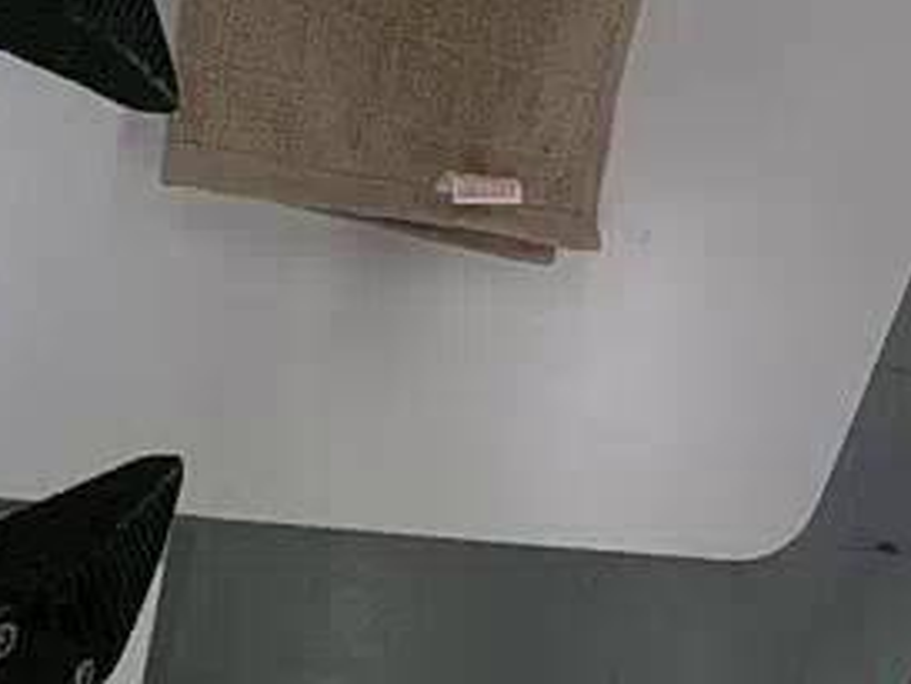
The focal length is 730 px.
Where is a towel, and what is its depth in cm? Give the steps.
Position in the image: (408, 11)
Edge pixels: (183, 3), (621, 76)
Size in the image = √((621 - 183)² + (76 - 3)²) = 444 px
Real size ≈ 16.7 cm
Distance from the camera = focal length × real size / size in the image = 730 × 16.7 / 444 = 27.5 cm
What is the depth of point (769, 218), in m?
0.339
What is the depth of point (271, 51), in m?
0.252
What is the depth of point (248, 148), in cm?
25.9
